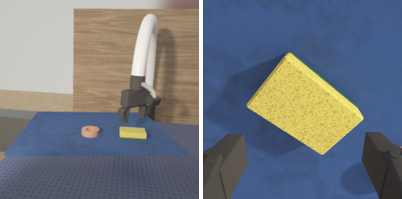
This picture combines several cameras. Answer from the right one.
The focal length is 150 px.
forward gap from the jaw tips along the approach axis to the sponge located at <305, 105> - 3.6 cm
